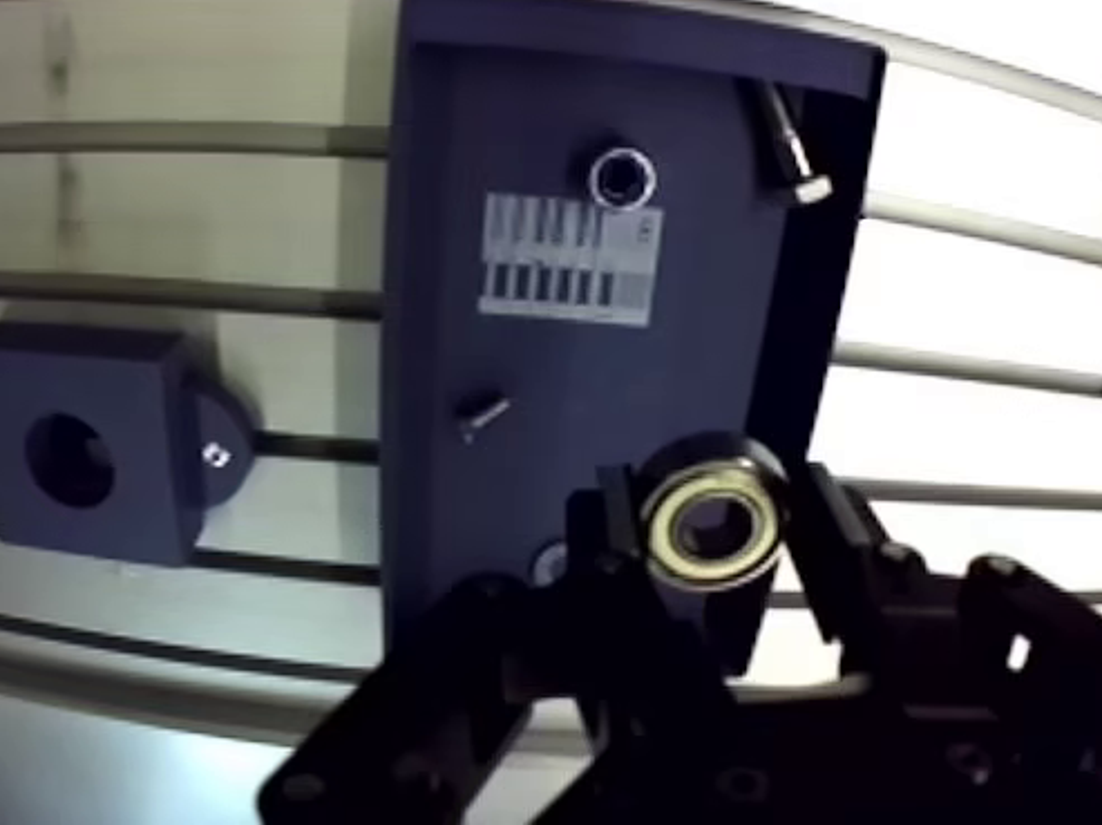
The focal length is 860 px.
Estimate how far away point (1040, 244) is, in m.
0.262
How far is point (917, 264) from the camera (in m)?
0.257
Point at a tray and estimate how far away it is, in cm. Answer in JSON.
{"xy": [513, 121], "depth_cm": 22.7}
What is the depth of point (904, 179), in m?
0.244
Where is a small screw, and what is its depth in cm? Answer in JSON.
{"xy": [488, 414], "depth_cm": 25.8}
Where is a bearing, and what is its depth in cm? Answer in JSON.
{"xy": [711, 530], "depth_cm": 18.2}
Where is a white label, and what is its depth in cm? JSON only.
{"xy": [559, 255], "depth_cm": 24.4}
